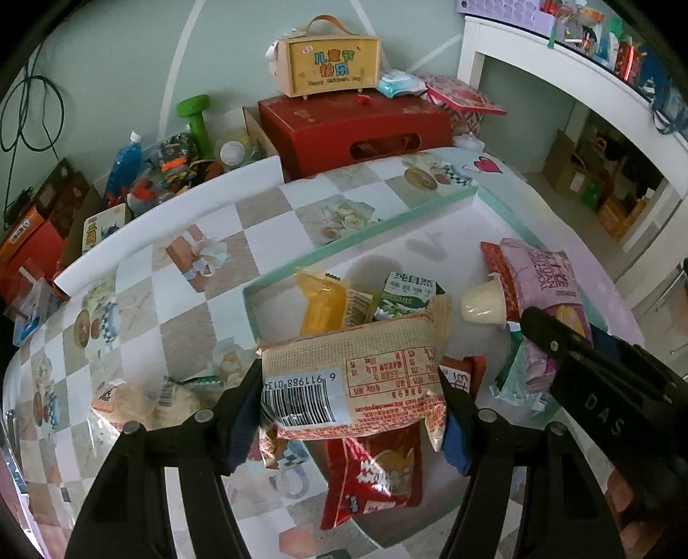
Identify the one closer to the camera: the point at <533, 440> or the point at <342, 444>.
The point at <533, 440> is nearer the lens.

Identify the one closer to the camera: the point at <500, 139> or the point at <168, 434>.
The point at <168, 434> is nearer the lens.

Identify the one closer to the camera: the point at <173, 188> or the point at <297, 396>.
The point at <297, 396> is nearer the lens.

